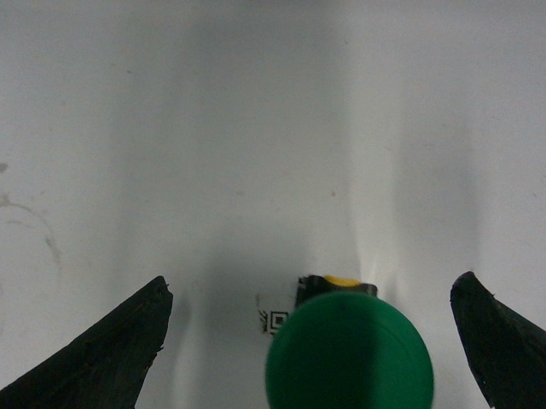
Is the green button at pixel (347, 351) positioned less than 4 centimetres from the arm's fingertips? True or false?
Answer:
true
